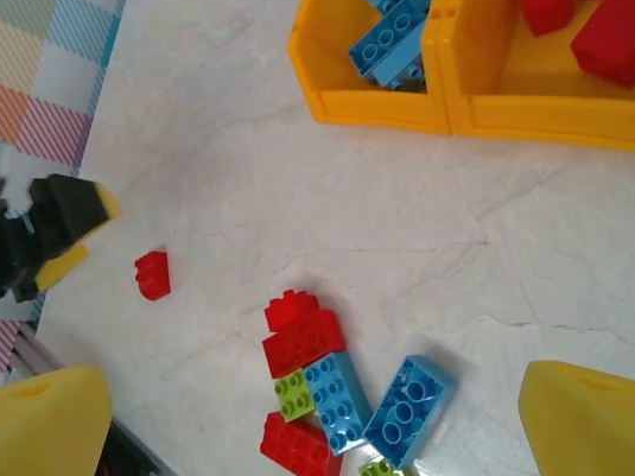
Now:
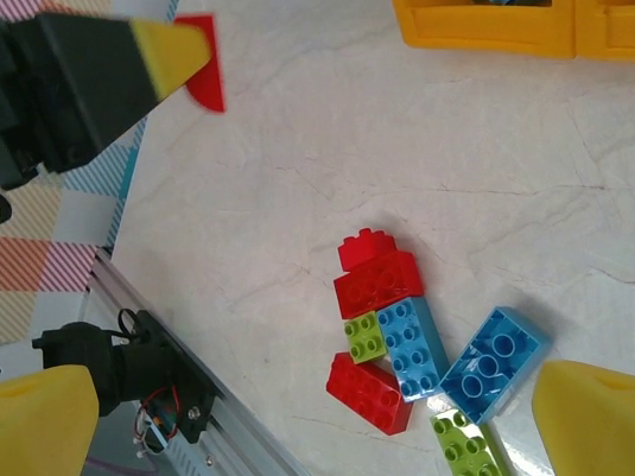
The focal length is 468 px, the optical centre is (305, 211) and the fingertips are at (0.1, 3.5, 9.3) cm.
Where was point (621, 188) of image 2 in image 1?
[500, 242]
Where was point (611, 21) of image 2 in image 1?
[474, 107]
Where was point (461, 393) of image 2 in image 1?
[382, 441]
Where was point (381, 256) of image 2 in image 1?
[305, 316]
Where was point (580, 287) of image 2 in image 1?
[476, 332]
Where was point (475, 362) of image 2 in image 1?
[393, 409]
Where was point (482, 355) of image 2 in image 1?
[398, 402]
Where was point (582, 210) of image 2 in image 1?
[471, 263]
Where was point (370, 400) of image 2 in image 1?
[302, 457]
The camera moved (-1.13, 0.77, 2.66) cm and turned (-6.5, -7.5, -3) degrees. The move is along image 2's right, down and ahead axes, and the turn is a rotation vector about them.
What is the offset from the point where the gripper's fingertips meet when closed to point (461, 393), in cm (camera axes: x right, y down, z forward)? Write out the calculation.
Match in image 1: (382, 441)
Lens distortion: small
Corrected for the turn = (382, 441) rotated by (6.5, 7.5, 3) degrees = (431, 389)
Disparity in x = 431 - 461 = -30 px
Pixels from centre = 431 - 305 = 126 px
Depth = (focal length * move right - pixels from centre * move ahead) / disparity = (468 * (-1.13) - 126 * 2.66) / (-30) = (-528.84 - 335.16) / (-30) = -864 / (-30) = 28.8 cm
Right of the camera = (x - centre x) * depth / focal length = (461 - 305) * 28.8 / 468 = 9.6 cm
Down from the camera = (y - centre y) * depth / focal length = (393 - 211) * 28.8 / 468 = 11.2 cm
From the fingertips = (right, down, depth) - fingertips = (9.6, 11.2, 28.8) - (0.1, 3.5, 9.3) = (9.5, 7.7, 19.5) cm
Is that point where the fingertips would close? no
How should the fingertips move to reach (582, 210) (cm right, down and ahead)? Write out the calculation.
Match in image 1: (471, 263)
Lens distortion: small
Corrected for the turn = (471, 263) rotated by (6.5, 7.5, 3) degrees = (540, 222)
Disparity in x = 540 - 582 = -42 px
Pixels from centre = 540 - 305 = 235 px
Depth = (focal length * move right - pixels from centre * move ahead) / disparity = (468 * (-1.13) - 235 * 2.66) / (-42) = (-528.84 - 625.1) / (-42) = -1153.94 / (-42) = 27.5 cm
Right of the camera: about 16.5 cm
Down from the camera: about -0.1 cm
From the fingertips = (right, down, depth) - fingertips = (16.5, -0.1, 27.5) - (0.1, 3.5, 9.3) = (16.4, -3.6, 18.2) cm
Is that point where the fingertips would close? no
